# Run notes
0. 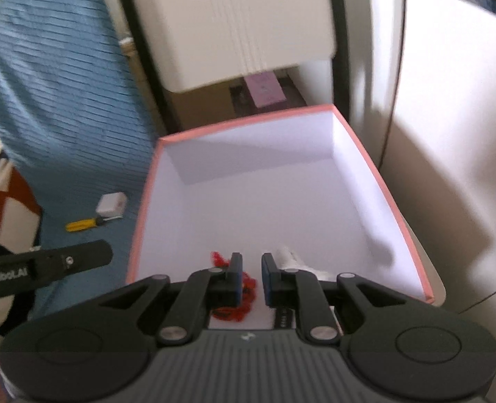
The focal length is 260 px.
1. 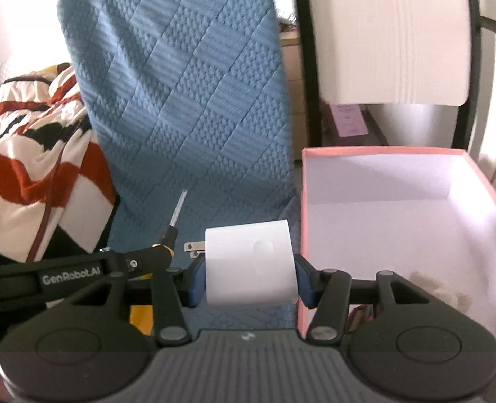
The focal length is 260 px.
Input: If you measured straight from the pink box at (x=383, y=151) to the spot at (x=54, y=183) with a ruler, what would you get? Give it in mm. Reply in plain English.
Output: The spot at (x=54, y=183) lies at a distance from the pink box at (x=383, y=151) of about 531 millimetres.
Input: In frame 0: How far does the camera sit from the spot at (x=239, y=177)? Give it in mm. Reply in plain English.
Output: The range from the camera to the spot at (x=239, y=177) is 460 millimetres.
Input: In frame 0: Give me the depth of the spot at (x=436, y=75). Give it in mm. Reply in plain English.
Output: The distance from the camera to the spot at (x=436, y=75) is 261 millimetres.
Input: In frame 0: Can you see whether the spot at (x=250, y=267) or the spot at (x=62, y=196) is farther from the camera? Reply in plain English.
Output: Of the spot at (x=250, y=267) and the spot at (x=62, y=196), the more distant from the viewpoint is the spot at (x=62, y=196).
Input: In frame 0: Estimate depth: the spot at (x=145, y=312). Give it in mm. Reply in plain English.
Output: Measured from the camera, the spot at (x=145, y=312) is 64 millimetres away.
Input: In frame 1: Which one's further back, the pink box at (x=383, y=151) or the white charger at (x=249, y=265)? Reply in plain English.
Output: Looking at the pink box at (x=383, y=151) and the white charger at (x=249, y=265), the one further back is the pink box.
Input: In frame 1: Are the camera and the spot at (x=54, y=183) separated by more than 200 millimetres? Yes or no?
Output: Yes
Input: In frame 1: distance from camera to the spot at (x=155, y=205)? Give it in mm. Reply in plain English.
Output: The spot at (x=155, y=205) has a depth from the camera of 495 millimetres.
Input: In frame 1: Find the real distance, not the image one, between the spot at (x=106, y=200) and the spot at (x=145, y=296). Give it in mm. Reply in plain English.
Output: In the real scene, the spot at (x=106, y=200) and the spot at (x=145, y=296) are separated by 427 millimetres, point to point.
